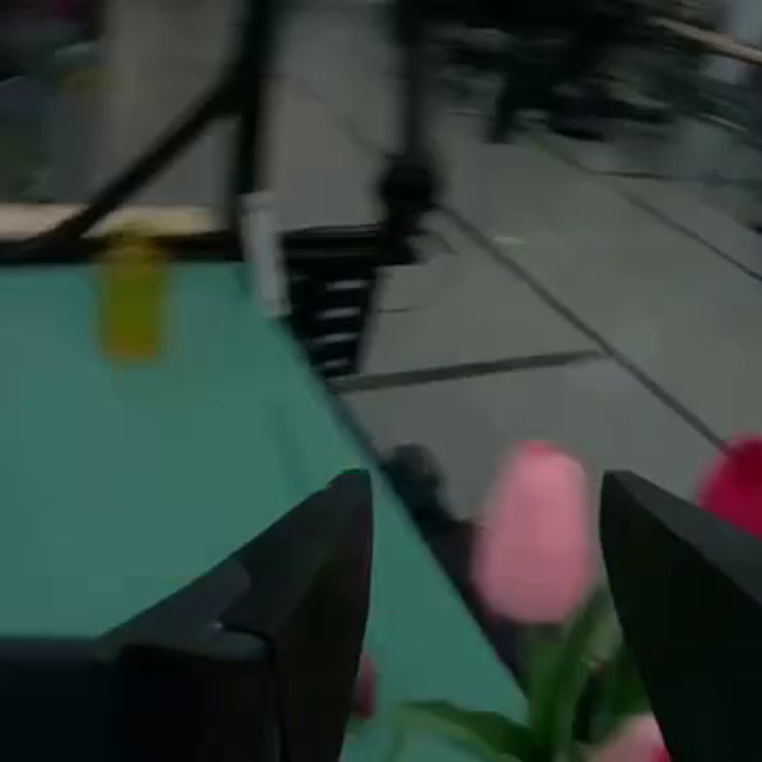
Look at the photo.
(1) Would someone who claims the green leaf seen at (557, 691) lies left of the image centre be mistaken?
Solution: yes
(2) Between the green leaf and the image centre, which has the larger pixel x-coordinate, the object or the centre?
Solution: the object
